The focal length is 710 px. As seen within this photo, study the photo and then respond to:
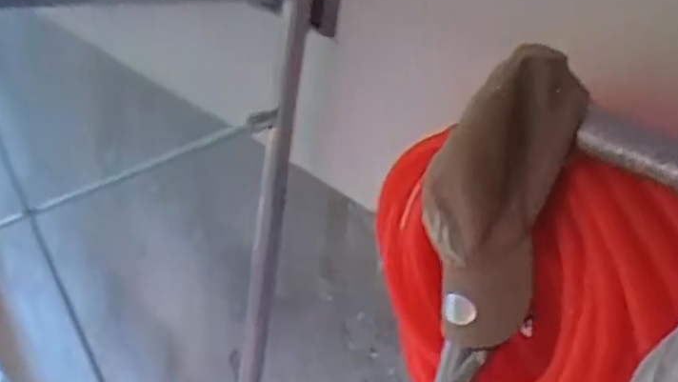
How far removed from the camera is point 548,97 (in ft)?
2.369

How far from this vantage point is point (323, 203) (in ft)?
4.862

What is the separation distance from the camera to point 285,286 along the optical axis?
1.793 m

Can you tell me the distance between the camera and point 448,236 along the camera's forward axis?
2.266ft

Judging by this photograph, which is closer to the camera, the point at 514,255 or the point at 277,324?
the point at 514,255

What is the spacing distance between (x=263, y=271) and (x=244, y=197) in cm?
32.8

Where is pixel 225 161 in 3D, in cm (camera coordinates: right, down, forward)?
(-21.2, -5.5, 132.5)

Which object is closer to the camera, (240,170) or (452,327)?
(452,327)

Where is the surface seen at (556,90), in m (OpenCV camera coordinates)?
(0.223, -0.103, 0.725)

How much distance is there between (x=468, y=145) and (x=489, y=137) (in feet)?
0.083

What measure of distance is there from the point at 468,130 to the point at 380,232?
0.290m

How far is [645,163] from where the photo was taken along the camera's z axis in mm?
619

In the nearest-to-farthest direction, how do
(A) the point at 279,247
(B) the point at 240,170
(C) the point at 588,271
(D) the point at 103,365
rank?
1. (C) the point at 588,271
2. (B) the point at 240,170
3. (A) the point at 279,247
4. (D) the point at 103,365

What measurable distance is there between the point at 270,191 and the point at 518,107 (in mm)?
765

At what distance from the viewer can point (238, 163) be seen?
1316 mm

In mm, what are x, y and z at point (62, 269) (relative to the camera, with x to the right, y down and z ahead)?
(-896, 253, 2310)

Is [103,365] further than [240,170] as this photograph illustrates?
Yes

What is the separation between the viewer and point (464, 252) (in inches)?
27.02

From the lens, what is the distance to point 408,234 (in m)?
0.989

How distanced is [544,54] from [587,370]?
30.2 cm

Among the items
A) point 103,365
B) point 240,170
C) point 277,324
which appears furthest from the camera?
point 103,365

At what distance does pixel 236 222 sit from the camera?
1.599 metres

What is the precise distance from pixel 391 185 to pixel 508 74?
0.916 feet
